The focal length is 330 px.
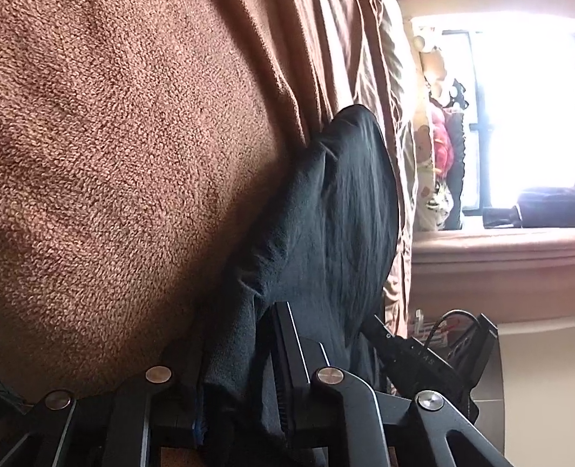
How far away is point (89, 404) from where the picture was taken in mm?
61

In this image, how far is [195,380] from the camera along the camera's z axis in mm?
77

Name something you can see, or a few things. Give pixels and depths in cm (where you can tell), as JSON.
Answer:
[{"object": "bright window", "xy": [553, 120]}, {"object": "black pants", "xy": [326, 201]}, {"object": "brown fleece blanket", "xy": [51, 120], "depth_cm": 5.5}]

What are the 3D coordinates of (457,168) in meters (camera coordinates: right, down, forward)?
(1.041, -0.379, 1.812)

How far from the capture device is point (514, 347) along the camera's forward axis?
1.775m

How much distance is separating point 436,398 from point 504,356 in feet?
7.625

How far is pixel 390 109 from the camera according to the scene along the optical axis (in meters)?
0.724

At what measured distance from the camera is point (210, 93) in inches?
4.56

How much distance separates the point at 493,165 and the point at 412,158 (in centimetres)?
145.9

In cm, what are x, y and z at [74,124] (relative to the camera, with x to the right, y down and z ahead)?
(-4.8, -2.5, 6.1)

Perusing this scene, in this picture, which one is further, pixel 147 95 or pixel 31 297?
pixel 147 95

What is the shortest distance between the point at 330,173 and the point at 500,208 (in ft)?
9.010

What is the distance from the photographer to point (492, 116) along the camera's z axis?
6.997ft

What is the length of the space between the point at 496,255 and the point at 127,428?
6.608ft

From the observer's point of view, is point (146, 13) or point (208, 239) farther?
point (208, 239)

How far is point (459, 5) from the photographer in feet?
4.086

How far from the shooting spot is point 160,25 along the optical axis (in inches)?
3.41
